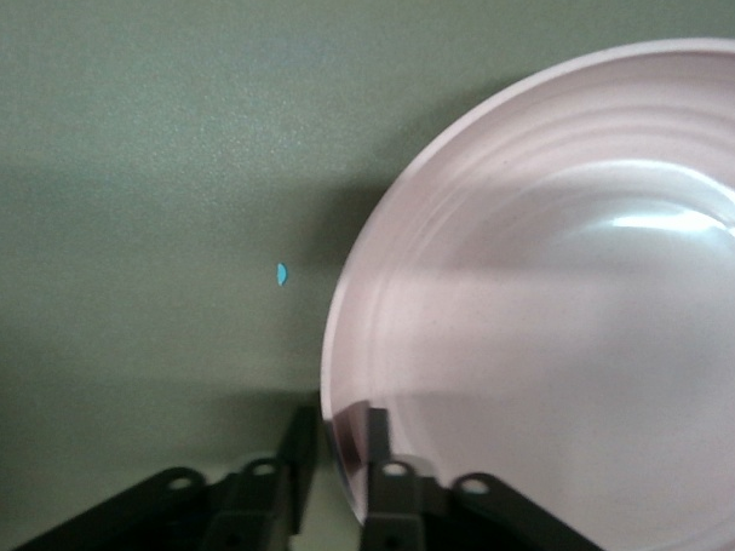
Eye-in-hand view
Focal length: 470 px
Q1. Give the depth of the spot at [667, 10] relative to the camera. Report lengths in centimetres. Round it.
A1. 14 centimetres

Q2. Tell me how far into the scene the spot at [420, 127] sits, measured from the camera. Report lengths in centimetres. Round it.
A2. 15 centimetres

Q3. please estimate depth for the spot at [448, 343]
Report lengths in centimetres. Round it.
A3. 16 centimetres

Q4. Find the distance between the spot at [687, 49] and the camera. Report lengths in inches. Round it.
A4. 5 inches

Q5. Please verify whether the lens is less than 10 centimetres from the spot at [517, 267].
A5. no

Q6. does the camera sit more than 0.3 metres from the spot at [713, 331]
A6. no

